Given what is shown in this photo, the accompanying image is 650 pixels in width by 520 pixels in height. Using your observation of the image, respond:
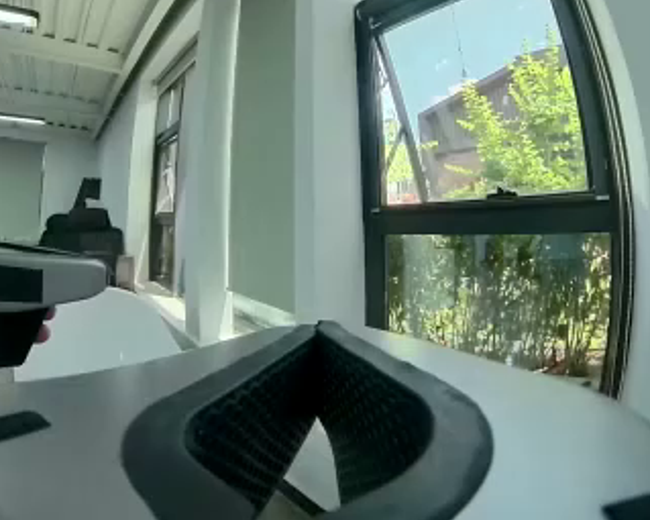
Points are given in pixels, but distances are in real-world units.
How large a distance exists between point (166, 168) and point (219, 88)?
1.47 meters

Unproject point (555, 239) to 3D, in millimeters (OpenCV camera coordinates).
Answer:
(648, -24, 769)

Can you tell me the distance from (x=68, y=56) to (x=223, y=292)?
306.7 centimetres

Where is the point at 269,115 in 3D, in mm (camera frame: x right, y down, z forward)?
(-255, -649, 1283)

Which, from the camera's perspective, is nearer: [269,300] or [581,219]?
[581,219]

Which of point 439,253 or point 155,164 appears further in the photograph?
point 155,164

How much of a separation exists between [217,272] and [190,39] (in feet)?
6.23

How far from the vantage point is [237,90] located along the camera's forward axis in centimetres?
147.0

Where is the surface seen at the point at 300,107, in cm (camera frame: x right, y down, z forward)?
(-7.7, -46.7, 86.8)

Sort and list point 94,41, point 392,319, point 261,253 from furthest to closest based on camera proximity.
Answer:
point 94,41, point 261,253, point 392,319

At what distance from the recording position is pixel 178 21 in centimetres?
173.7

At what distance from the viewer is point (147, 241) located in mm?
2921

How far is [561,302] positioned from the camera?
78.9 centimetres

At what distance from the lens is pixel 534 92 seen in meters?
0.70

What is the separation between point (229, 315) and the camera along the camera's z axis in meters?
1.68

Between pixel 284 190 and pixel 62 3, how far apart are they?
2.74 metres

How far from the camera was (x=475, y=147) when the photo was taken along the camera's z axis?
0.87m

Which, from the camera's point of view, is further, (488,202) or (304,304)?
(304,304)

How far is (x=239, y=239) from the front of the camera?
1537 mm

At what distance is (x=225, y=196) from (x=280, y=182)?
1.562 feet

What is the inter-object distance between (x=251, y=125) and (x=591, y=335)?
5.146 feet

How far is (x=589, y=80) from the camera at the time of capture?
534mm

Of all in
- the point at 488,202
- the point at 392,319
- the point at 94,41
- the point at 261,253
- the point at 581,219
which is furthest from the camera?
the point at 94,41
